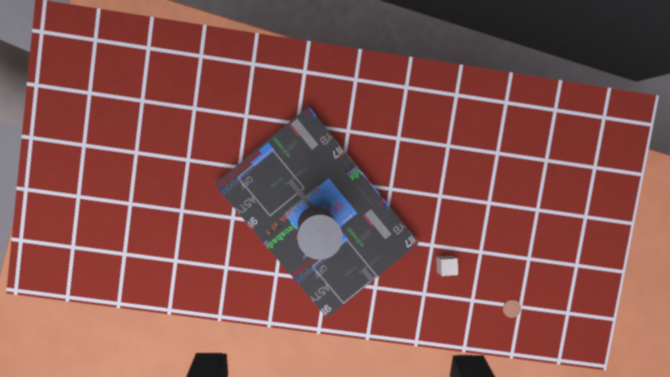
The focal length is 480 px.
1. gripper axis vs the cylinder at x=318, y=233: inside 4 cm?
no
2. Are the gripper and the book at x=330, y=184 aligned to within 3.9 cm?
no
3. What forward advance puts the fingertips level with the spot at x=390, y=189?
about 33.9 cm
